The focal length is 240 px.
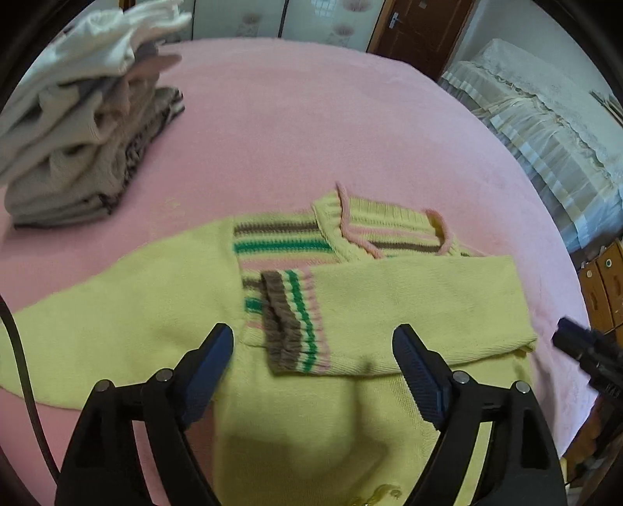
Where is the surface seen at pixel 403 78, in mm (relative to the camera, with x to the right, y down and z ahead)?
(359, -712, 658)

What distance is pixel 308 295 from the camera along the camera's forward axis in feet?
0.517

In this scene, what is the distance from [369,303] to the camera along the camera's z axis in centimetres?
16.6

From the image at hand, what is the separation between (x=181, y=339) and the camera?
0.126 metres

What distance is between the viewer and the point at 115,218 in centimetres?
17.7

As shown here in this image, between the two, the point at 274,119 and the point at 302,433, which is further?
the point at 274,119

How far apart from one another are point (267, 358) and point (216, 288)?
0.179ft

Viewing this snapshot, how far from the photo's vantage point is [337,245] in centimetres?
18.0

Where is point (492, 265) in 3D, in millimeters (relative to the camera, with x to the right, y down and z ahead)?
(209, 0, 218)

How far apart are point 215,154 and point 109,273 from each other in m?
0.170

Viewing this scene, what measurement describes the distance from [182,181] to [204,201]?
0.044 m

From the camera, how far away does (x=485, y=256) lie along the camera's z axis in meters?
0.228

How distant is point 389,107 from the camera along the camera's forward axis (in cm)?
40.7

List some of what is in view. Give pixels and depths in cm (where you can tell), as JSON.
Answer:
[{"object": "cream-covered bed", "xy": [545, 129]}, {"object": "pink bed cover", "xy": [312, 117], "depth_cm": 31.0}, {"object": "yellow knit cardigan", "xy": [351, 409], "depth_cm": 13.2}, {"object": "striped cuff", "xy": [296, 323], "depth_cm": 14.5}]

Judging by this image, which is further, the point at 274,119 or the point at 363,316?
the point at 274,119

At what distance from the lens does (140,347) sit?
12.0 centimetres

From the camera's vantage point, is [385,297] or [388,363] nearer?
[388,363]
